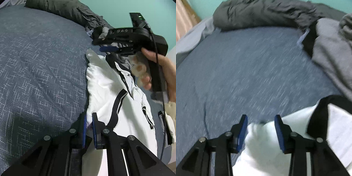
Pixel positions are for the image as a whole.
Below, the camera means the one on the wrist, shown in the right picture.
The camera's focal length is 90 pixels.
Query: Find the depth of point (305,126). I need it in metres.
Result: 0.14 metres
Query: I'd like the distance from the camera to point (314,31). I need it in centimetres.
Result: 21 centimetres
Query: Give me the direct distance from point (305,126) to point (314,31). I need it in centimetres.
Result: 27 centimetres
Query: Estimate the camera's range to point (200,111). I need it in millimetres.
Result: 216 millimetres
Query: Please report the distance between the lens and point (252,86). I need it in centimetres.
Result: 22 centimetres
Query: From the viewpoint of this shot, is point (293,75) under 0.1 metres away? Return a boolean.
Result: false
